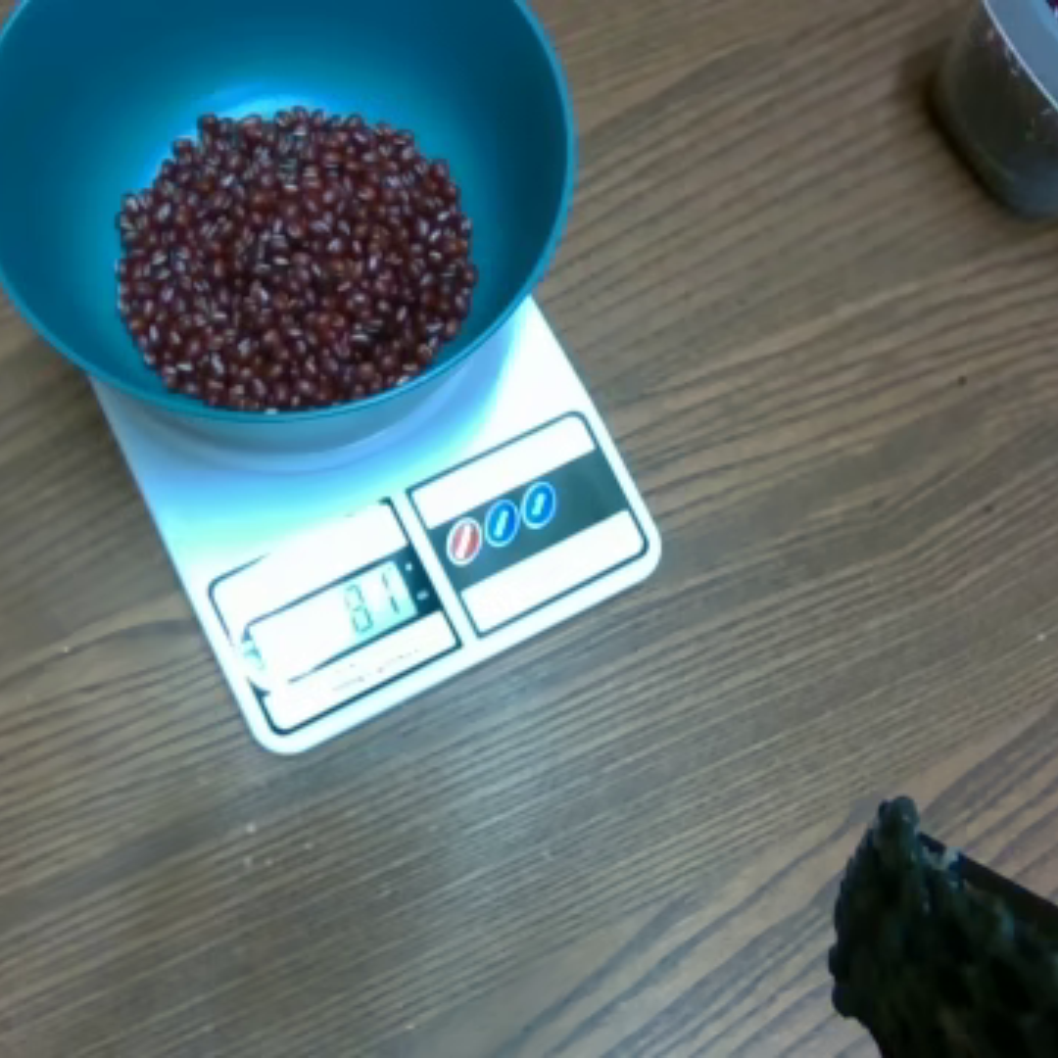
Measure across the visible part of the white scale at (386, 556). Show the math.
Real size ≈ 15.2 cm
Edges: (180, 578), (586, 393)
Apparent size = sqrt((586 - 180)^2 + (578 - 393)^2) = 446 px
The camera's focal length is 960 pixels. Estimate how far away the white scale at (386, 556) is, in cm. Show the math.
Depth = focal length * real size / apparent size = 960 * 15.2 / 446 = 32.7 cm
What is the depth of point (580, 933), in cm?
31.1
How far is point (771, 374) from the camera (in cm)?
36.2
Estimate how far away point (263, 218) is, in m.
0.318
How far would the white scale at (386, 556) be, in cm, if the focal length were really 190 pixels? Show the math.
Depth = focal length * real size / apparent size = 190 * 15.2 / 446 = 6.5 cm
